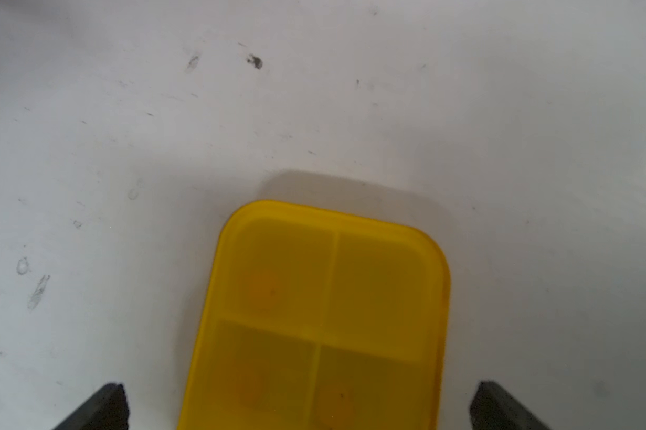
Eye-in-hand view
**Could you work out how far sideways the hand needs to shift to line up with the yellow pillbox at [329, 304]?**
Right by 0.3 inches

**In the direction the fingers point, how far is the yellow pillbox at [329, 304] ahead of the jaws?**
0.7 inches

